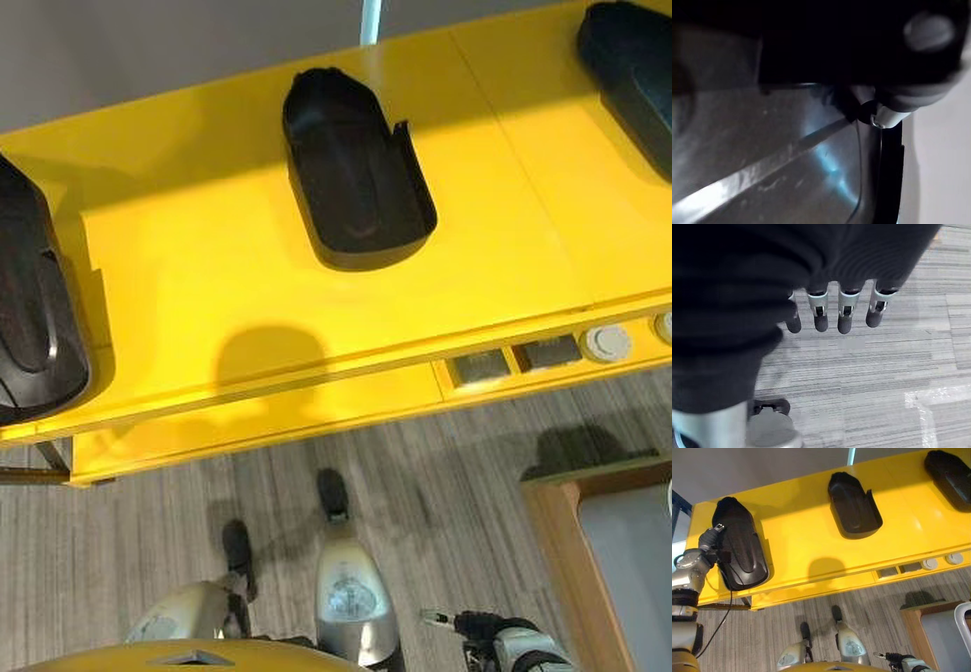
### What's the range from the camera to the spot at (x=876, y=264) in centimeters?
Roughly 7.7 cm.

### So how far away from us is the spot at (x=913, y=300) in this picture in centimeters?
Roughly 65.2 cm.

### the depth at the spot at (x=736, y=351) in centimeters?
Roughly 7.9 cm.

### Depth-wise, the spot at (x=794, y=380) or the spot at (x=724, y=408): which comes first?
The spot at (x=724, y=408).

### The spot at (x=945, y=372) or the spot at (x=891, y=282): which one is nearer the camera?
The spot at (x=891, y=282).

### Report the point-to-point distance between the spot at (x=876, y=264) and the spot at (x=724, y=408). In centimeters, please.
Roughly 13.7 cm.

